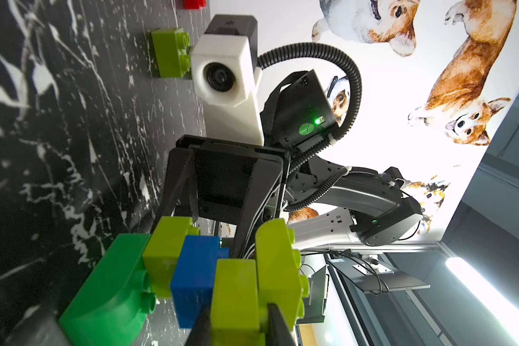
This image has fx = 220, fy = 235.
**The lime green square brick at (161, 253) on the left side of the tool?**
Yes.

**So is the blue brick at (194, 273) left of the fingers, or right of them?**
Left.

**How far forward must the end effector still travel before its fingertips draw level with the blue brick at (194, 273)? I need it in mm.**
14 mm.

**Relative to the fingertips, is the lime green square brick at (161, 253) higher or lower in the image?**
Higher.

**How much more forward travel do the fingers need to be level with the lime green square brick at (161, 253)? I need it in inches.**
0.9 in.

